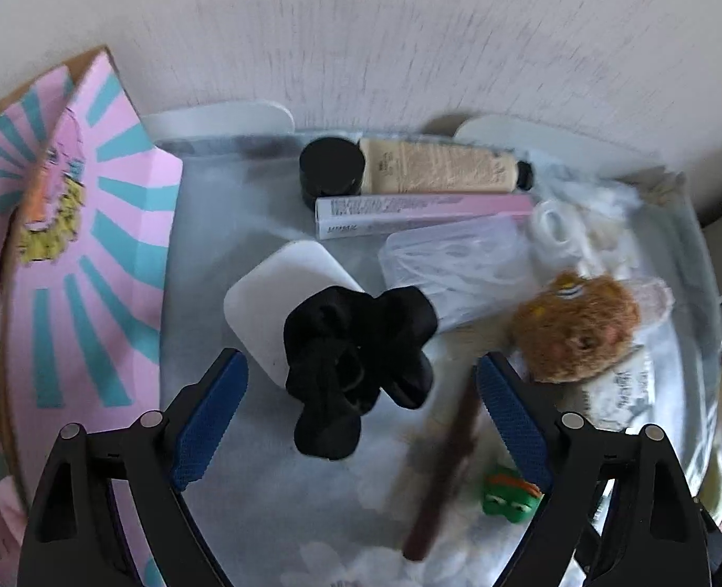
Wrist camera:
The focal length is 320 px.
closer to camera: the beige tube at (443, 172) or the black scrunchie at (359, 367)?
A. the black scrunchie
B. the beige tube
A.
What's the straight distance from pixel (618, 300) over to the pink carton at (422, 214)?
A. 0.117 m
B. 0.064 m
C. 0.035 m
A.
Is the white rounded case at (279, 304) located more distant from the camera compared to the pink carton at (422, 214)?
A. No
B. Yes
A.
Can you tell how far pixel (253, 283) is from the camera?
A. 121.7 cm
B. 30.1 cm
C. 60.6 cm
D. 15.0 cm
D.
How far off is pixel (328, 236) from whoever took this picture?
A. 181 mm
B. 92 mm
A.
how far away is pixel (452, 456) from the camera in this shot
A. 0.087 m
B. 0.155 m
B.
